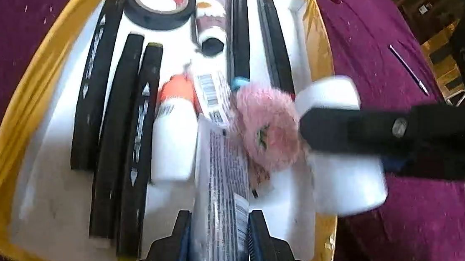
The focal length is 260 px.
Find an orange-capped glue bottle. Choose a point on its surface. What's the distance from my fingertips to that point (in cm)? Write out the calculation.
Where the fingertips would meet: at (217, 220), depth ≈ 13.1 cm
Orange-capped glue bottle: at (175, 125), depth ≈ 13.8 cm
Forward = object depth - fingertip depth = 13.8 - 13.1 = 0.7 cm
Right of the fingertips ≈ -2.3 cm
Down from the fingertips ≈ -5.0 cm
Total distance = √(forward² + right² + down²) = √(0.7² + (-2.3)² + (-5.0)²) = 5.5 cm
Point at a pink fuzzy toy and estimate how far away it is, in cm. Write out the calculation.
Position in the image: (268, 119)
Edges: (264, 87), (272, 170)
Size in pixels = √((272 - 264)² + (170 - 87)²) = 83 px
True size ≈ 5.2 cm
Distance from the camera = focal length · true size / size in pixels = 260 · 5.2 / 83 = 16.3 cm
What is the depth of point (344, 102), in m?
0.10
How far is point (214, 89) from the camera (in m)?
0.16
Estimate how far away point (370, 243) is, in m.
0.20
